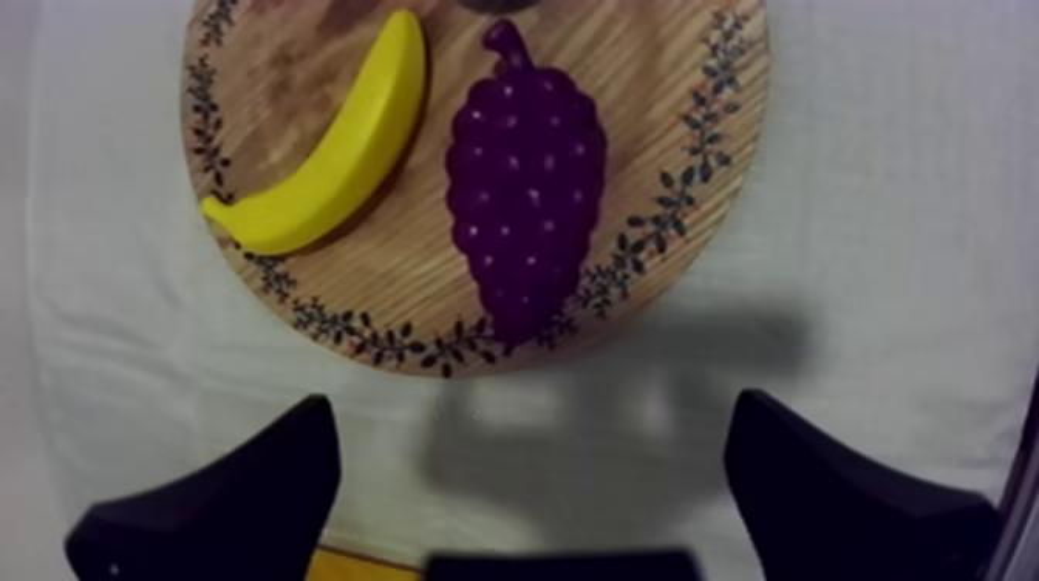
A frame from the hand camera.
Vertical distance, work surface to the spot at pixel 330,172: 4 cm
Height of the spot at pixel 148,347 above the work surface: 0 cm
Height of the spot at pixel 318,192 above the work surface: 4 cm
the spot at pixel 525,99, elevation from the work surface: 5 cm
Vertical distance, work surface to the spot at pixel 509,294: 4 cm
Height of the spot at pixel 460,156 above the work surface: 5 cm
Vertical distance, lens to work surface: 29 cm
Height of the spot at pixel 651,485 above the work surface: 0 cm
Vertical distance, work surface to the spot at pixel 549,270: 4 cm
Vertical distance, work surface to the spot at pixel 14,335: 2 cm
